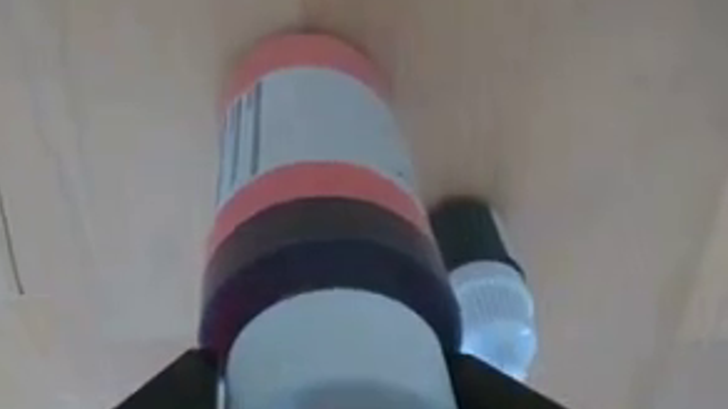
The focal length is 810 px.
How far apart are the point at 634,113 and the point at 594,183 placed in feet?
0.056

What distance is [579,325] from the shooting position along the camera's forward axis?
20.6cm

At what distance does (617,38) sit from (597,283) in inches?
2.38

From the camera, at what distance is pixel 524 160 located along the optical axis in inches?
7.08

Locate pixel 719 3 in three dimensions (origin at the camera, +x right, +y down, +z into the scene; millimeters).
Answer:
(67, -38, 166)

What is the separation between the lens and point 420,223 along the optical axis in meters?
0.110

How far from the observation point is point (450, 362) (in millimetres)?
95

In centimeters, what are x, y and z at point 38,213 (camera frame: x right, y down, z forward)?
(-7.4, 0.2, 17.4)

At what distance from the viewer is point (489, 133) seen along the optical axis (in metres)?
0.175

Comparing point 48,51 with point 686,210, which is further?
point 686,210

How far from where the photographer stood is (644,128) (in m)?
0.178

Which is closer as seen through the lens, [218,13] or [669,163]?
[218,13]

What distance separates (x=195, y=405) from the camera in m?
0.079

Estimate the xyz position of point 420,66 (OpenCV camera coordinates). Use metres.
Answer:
(0.010, -0.028, 0.166)

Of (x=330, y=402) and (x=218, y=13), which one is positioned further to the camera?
(x=218, y=13)

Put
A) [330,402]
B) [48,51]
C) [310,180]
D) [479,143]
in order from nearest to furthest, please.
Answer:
1. [330,402]
2. [310,180]
3. [48,51]
4. [479,143]

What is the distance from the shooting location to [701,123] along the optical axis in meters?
0.179

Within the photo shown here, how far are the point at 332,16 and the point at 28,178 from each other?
7.5 centimetres

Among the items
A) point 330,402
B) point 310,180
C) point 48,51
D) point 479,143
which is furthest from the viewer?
point 479,143

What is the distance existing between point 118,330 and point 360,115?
0.326ft

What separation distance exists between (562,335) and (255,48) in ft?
0.348

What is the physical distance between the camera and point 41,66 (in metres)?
0.157

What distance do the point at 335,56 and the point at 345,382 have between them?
0.080m
